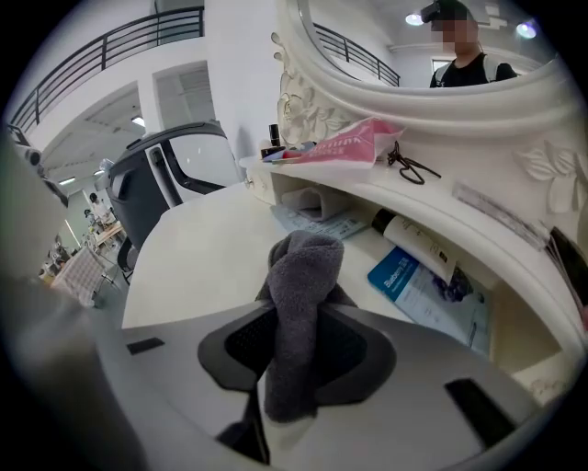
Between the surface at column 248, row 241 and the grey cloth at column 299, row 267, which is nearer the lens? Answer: The grey cloth at column 299, row 267
